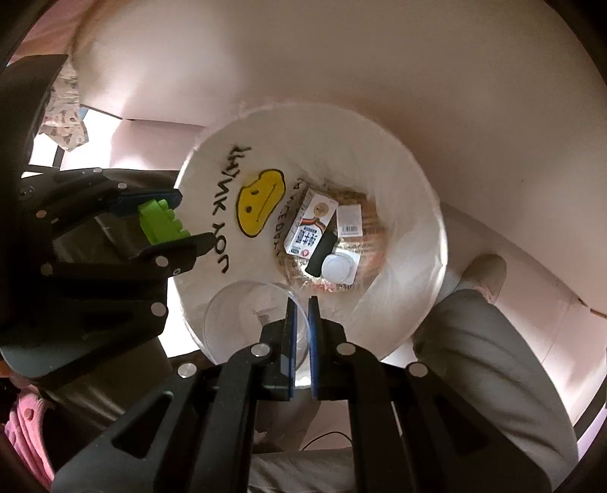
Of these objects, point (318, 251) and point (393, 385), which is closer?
point (393, 385)

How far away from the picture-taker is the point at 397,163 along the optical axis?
155 millimetres

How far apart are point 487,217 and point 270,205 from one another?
1.235 feet

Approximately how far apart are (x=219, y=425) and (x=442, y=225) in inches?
6.30

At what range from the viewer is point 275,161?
27.9 cm

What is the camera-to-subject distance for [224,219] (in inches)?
11.38

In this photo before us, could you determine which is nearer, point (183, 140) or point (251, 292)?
point (251, 292)

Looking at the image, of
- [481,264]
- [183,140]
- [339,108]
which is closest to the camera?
[339,108]

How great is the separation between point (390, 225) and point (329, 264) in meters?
0.151

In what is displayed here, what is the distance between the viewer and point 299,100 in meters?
0.160

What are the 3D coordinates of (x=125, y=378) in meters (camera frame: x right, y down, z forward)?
(-0.177, 0.131, 0.157)

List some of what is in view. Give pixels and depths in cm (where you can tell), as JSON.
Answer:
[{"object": "clear plastic cup", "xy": [243, 322]}, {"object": "bin", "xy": [410, 182], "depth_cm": 15.4}]

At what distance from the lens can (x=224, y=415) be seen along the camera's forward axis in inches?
1.84

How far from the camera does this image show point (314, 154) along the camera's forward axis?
250mm

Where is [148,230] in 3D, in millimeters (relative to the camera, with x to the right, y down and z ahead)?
(-98, -12, 127)

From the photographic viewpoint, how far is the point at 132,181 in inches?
9.24

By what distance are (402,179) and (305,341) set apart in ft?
0.448

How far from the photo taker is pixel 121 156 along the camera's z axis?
683 mm
